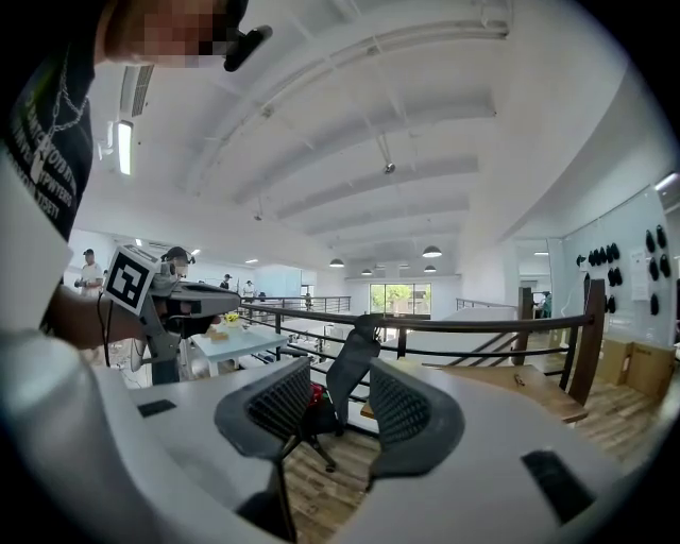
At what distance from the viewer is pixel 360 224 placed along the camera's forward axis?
16.271ft

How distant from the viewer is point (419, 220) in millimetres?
4649

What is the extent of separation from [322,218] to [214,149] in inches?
139.41

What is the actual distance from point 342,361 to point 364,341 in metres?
0.255

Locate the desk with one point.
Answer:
(499, 381)

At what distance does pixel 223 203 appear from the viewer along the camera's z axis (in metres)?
3.443

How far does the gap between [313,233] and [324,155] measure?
3485mm

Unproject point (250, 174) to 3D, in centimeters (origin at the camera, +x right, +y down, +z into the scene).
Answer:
(-192.2, -211.5, 274.5)

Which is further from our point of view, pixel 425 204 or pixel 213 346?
pixel 425 204

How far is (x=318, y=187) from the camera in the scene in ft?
11.649

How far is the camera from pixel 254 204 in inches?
157.67

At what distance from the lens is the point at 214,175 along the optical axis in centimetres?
248.8

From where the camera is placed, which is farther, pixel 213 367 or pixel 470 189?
pixel 470 189

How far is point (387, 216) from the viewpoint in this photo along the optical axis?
4.573m

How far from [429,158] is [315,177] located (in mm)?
2399

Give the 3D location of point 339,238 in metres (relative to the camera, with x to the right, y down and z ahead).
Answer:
(-0.123, -1.463, 6.113)

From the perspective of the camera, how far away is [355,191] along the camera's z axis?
3.541m

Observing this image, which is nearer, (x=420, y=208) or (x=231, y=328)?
(x=231, y=328)
